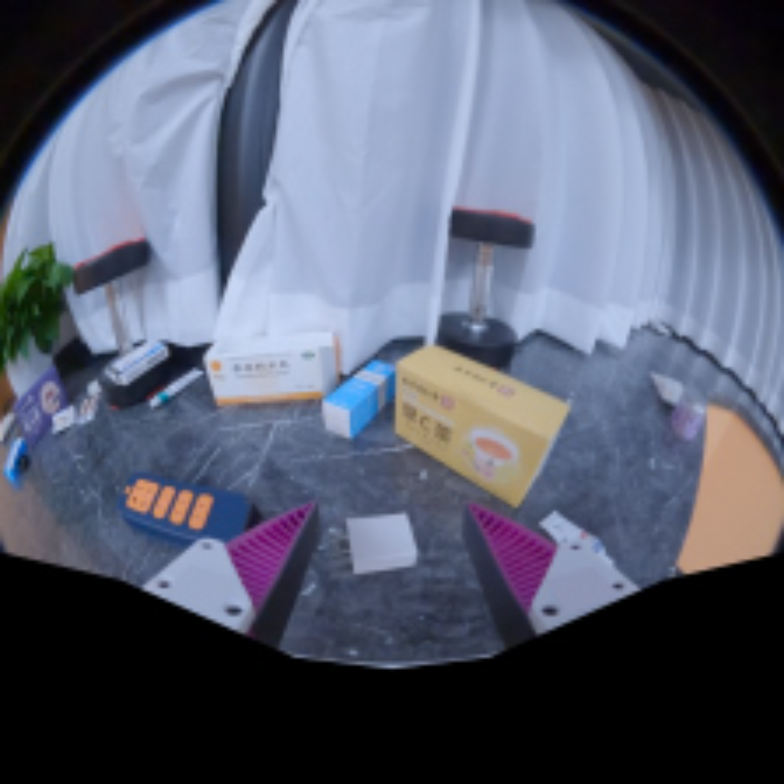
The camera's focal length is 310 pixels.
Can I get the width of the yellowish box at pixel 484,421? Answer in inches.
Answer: 4 inches
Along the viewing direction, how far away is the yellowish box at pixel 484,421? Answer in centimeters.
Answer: 27 centimeters
